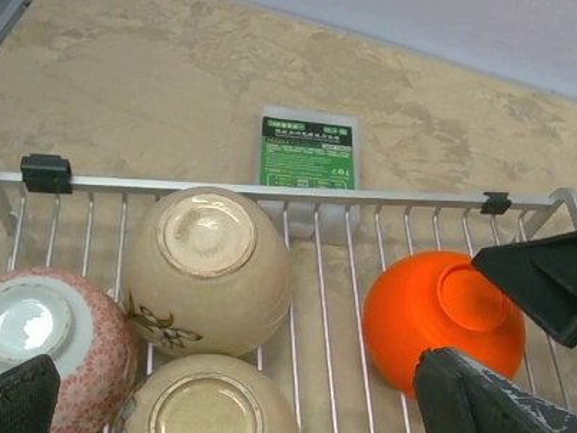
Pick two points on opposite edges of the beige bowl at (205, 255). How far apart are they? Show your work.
True size ≈ 10.1 cm
Edge pixels: (123, 271), (288, 271)
Size in the image = 288 - 123 = 165 px
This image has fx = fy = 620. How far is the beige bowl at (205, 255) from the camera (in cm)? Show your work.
Distance from the camera = focal length · true size / size in the image = 620 · 10.1 / 165 = 38.0 cm
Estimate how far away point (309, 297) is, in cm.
47.7
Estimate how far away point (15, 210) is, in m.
0.48
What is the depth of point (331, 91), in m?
0.59
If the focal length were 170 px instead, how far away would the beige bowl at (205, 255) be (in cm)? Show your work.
Distance from the camera = focal length · true size / size in the image = 170 · 10.1 / 165 = 10.4 cm
